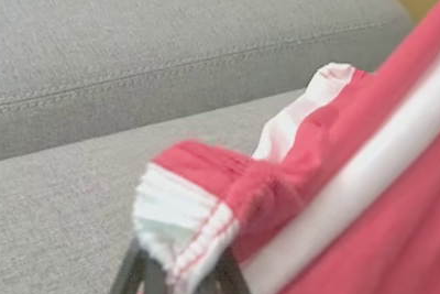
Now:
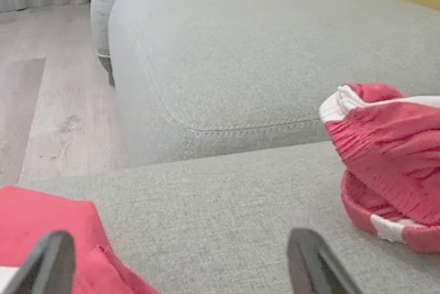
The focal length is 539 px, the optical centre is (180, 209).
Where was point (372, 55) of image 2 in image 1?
out of view
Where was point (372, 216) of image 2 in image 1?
out of view
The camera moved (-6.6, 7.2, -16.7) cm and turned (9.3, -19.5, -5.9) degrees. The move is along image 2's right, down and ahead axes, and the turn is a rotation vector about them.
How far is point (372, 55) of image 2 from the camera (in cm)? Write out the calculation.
Same point in image 1: out of view, so can't triangulate
Depth ≈ 65.9 cm
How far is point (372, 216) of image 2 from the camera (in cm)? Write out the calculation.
Same point in image 1: out of view, so can't triangulate
Depth ≈ 27.1 cm
